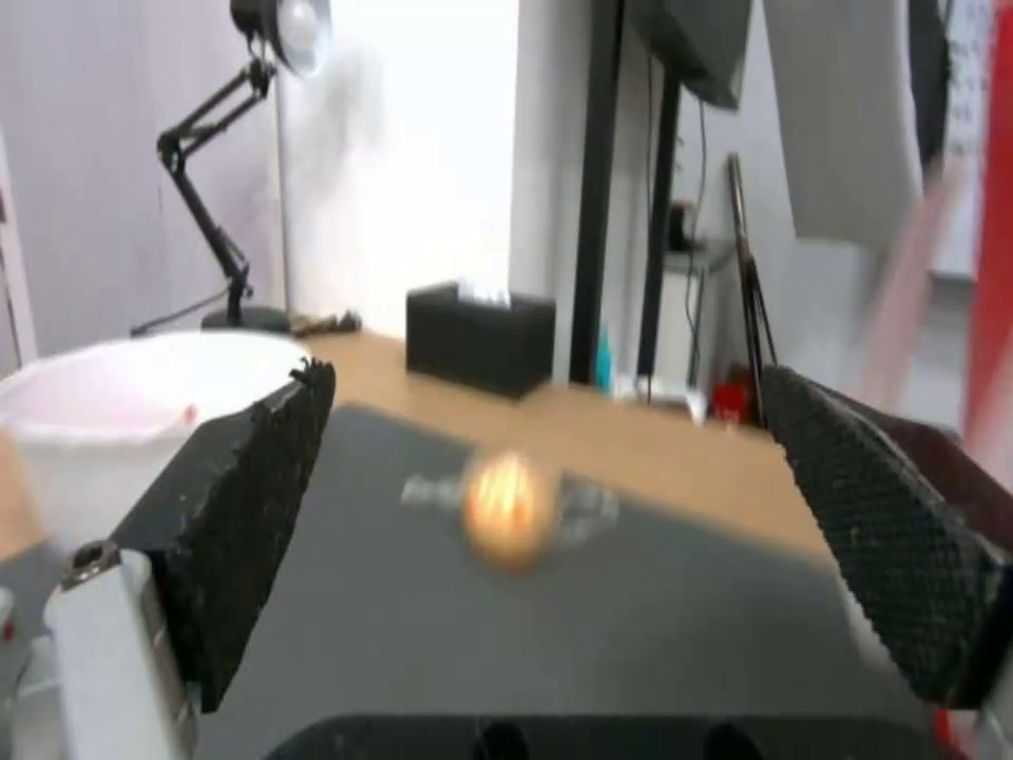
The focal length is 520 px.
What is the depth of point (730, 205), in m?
2.686
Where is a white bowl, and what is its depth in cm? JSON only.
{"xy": [114, 415], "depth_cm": 49.0}
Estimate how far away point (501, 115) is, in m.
0.799
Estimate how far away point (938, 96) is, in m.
1.345
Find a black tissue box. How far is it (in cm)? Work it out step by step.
Location: (486, 346)
Opposite edges: (406, 325), (553, 354)
Apparent size = √((553 − 406)² + (354 − 325)²) = 150 px
Physical size ≈ 22.9 cm
Depth = focal length × physical size / apparent size = 520 × 22.9 / 150 = 79.4 cm
